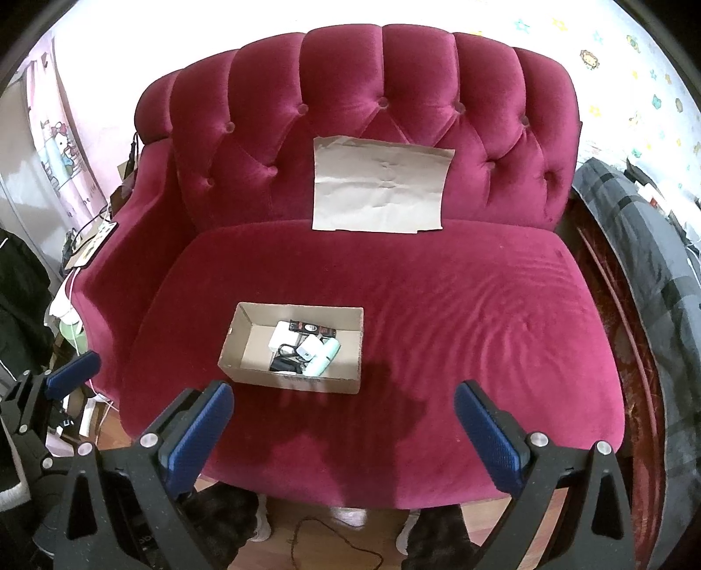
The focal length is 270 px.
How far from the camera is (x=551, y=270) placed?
19.50 inches

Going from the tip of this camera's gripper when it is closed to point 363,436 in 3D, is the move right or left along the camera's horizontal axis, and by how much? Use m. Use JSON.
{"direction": "right", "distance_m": 0.025}

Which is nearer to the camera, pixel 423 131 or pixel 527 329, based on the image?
pixel 527 329

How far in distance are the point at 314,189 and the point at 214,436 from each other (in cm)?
59.9

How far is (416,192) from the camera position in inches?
23.02

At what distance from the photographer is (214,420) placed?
93 mm

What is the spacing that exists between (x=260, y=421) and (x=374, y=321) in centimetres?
25.5

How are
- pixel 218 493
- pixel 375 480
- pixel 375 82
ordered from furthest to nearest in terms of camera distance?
pixel 375 82, pixel 218 493, pixel 375 480

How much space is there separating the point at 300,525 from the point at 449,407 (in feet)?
1.841

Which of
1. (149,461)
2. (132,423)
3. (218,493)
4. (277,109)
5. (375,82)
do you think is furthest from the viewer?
(277,109)

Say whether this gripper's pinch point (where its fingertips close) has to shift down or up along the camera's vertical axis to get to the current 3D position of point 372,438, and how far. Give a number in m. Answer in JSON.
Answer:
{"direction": "down", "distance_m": 0.158}

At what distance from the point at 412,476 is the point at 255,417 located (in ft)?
0.836

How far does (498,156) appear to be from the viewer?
50.1 centimetres

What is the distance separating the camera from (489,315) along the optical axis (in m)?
0.452

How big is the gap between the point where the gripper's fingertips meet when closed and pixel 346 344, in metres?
0.318

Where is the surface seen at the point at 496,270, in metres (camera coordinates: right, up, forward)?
(0.321, 0.073, 0.507)

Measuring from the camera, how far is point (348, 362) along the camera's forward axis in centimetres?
42.7

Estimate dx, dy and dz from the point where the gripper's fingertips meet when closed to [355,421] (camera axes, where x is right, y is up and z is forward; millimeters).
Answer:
(13, -138, 244)

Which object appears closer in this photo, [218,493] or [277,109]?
[218,493]

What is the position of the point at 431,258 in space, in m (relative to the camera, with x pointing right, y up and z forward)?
(0.179, 0.096, 0.539)

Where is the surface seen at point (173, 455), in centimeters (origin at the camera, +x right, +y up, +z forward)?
(-5.8, -5.1, 6.6)

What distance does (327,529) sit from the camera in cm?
54.2

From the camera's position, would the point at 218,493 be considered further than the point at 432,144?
No

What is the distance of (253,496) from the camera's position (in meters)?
0.462

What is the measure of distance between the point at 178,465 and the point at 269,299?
46.3cm

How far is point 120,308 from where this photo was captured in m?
0.446

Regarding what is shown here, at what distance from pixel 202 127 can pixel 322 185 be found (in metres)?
0.368
